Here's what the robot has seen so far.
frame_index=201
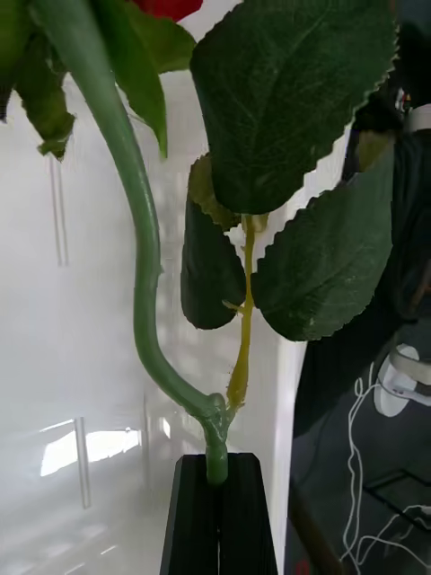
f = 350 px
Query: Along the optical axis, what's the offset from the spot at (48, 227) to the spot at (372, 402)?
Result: 188.4 cm.
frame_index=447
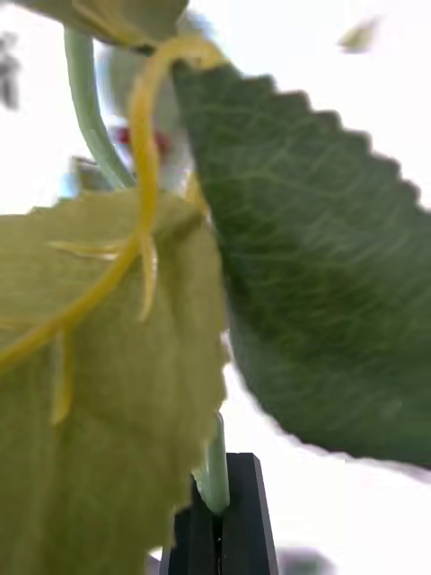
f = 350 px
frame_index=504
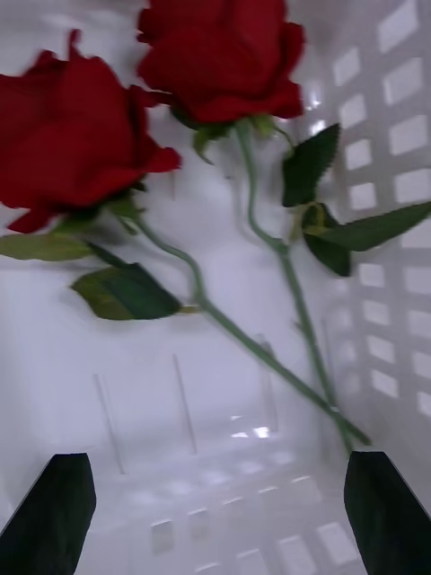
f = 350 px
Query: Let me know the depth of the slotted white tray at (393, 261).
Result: 20.9 cm.
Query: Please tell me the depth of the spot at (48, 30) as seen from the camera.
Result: 19.3 cm.
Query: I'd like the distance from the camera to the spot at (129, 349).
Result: 22.5 cm.
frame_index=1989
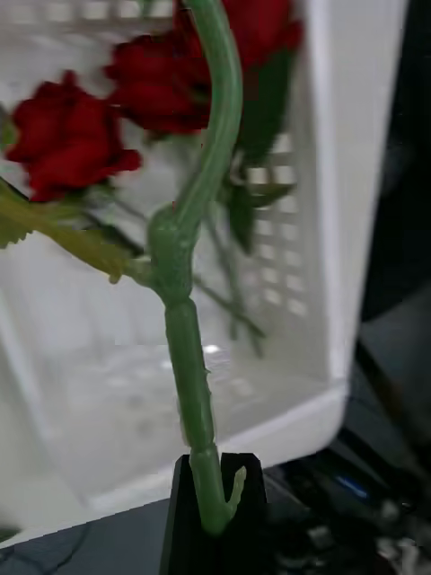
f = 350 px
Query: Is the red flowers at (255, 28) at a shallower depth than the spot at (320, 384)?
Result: Yes.
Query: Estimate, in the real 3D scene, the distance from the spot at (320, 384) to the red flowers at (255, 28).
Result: 29.3 cm.
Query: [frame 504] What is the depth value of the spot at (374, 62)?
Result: 18.9 cm.
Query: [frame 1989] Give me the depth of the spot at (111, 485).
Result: 27.3 cm.
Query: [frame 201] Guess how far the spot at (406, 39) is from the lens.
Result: 133.9 cm.
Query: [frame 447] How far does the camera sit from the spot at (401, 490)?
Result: 27.8 cm.
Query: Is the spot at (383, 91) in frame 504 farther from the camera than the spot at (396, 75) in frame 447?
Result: No.
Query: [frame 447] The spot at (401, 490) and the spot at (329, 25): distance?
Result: 38.7 cm.
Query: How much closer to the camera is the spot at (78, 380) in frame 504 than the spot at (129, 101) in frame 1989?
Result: 3.5 cm.
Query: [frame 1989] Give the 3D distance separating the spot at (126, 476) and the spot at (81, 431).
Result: 7.4 cm.
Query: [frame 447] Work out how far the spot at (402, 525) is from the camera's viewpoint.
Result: 27.8 cm.
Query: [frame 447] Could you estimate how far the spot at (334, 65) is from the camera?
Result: 29.4 cm.
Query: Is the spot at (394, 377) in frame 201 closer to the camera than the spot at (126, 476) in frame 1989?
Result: No.
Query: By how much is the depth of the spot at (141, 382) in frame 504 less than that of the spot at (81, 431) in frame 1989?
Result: 9.6 cm.
